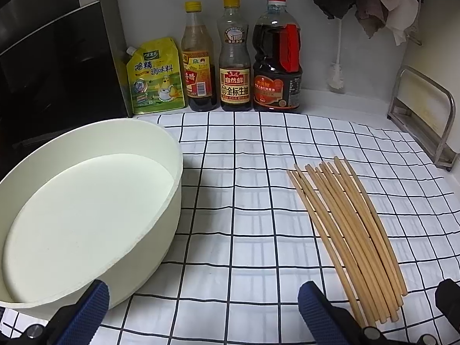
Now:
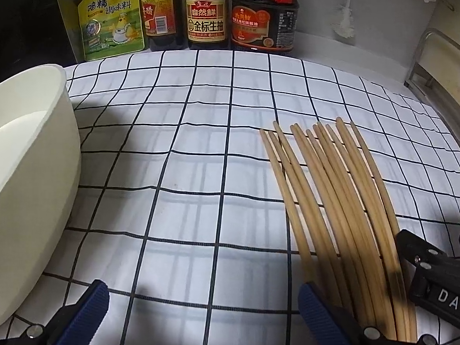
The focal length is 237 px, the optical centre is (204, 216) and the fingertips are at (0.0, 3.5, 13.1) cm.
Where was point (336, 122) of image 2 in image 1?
[334, 160]
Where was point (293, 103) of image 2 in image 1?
[304, 150]
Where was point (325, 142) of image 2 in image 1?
[328, 174]
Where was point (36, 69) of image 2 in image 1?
[117, 121]
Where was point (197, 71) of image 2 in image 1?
[236, 129]
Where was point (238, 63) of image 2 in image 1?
[263, 122]
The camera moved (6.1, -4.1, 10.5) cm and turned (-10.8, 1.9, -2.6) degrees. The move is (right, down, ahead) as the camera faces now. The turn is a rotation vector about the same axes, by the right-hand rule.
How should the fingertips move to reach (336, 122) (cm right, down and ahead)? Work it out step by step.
Same point in image 1: (334, 160)
Lens distortion: too large to triangulate
Estimated depth ≈ 21.3 cm
Right of the camera ≈ 14.3 cm
Down from the camera ≈ -10.1 cm
Offset = (right, down, depth) - fingertips = (14.3, -10.1, 21.3) - (0.0, 3.5, 13.1) = (14.3, -13.6, 8.2) cm
Between the fingers? no
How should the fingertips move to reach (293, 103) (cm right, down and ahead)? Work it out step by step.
Same point in image 1: (304, 150)
Lens distortion: too large to triangulate
Estimated depth ≈ 22.9 cm
Right of the camera ≈ 9.9 cm
Down from the camera ≈ -12.5 cm
Offset = (right, down, depth) - fingertips = (9.9, -12.5, 22.9) - (0.0, 3.5, 13.1) = (9.9, -16.0, 9.8) cm
Between the fingers? no
